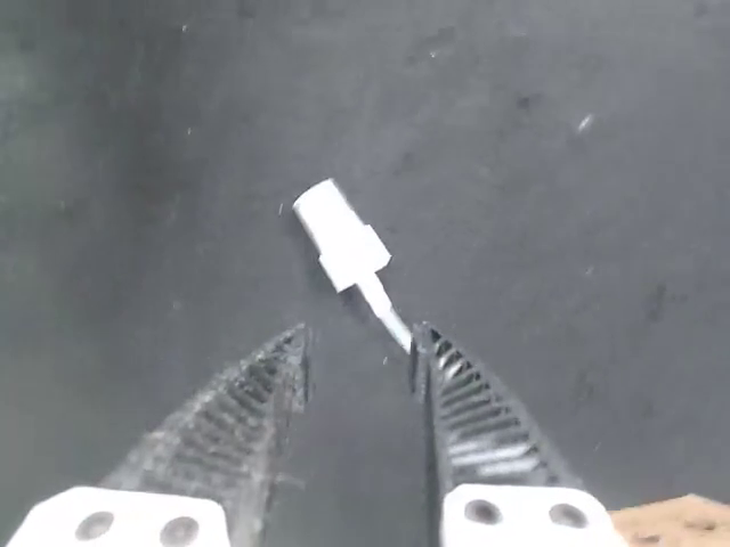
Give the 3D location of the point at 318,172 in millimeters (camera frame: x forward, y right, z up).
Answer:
(223, -17, 41)

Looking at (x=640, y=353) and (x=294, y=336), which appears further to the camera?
(x=640, y=353)

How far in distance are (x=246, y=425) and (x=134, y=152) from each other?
14.8 cm

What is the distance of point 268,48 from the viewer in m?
0.223

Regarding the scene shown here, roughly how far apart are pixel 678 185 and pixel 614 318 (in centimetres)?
8.3

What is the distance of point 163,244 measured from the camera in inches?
8.05

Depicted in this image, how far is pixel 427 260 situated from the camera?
23.2 centimetres

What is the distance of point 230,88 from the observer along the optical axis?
217 mm

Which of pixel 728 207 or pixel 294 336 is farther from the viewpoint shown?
pixel 728 207

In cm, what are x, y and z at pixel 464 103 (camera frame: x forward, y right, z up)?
(24.4, 5.0, 7.8)

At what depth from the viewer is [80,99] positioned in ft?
0.662

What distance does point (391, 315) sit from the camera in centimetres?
22.5

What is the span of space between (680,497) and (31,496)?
28.8 cm

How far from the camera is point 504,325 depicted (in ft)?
0.785

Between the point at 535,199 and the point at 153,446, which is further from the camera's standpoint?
the point at 535,199

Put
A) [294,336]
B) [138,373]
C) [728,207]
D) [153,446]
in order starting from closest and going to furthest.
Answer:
[153,446] < [294,336] < [138,373] < [728,207]

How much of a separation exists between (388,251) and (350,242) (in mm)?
20

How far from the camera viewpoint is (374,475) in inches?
8.57

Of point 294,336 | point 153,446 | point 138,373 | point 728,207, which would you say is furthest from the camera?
point 728,207

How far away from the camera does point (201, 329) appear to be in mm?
205

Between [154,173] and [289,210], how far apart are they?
0.179 ft

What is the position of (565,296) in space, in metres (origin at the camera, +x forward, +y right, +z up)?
(0.248, 0.099, -0.014)

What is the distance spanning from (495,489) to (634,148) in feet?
0.799
